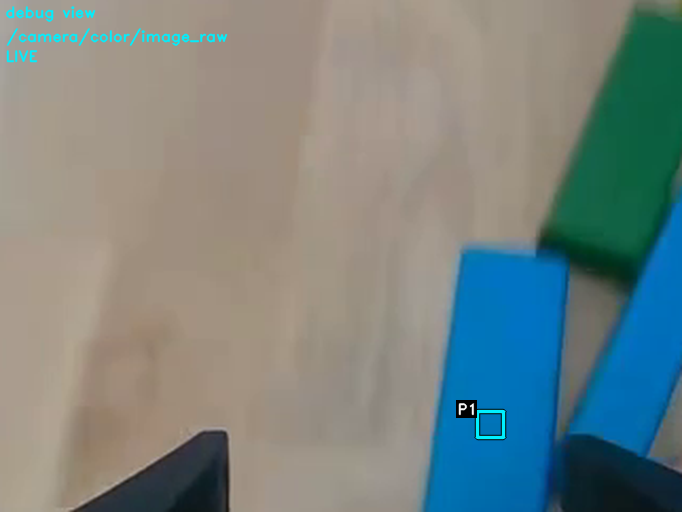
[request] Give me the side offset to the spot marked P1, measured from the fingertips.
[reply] For the spot marked P1: 2.1 cm right.
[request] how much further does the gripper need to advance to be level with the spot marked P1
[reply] The spot marked P1: 3.3 cm.
